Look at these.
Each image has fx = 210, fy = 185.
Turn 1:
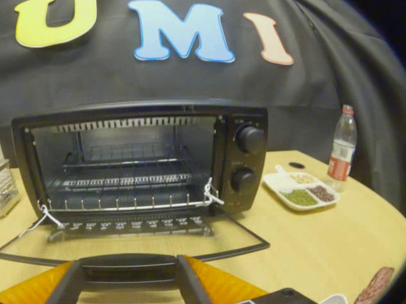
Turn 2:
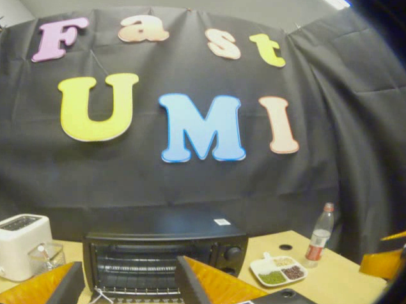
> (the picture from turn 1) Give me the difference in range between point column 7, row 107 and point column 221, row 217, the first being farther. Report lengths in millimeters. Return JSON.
{"result_mm": 70}
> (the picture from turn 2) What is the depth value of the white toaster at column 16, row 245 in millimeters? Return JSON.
{"result_mm": 287}
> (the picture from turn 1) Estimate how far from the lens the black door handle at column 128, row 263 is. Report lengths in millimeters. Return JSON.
{"result_mm": 125}
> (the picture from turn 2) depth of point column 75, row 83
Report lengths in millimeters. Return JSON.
{"result_mm": 726}
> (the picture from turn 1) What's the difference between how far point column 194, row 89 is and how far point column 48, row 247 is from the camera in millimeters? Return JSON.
{"result_mm": 461}
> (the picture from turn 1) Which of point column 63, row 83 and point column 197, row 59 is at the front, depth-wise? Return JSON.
{"result": "point column 63, row 83"}
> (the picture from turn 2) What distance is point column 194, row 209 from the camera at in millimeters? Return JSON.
{"result_mm": 623}
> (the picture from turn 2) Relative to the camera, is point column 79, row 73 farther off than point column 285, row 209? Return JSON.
{"result": false}
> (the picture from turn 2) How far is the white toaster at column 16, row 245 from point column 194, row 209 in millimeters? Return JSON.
{"result_mm": 533}
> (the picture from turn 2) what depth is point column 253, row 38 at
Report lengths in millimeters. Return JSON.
{"result_mm": 1154}
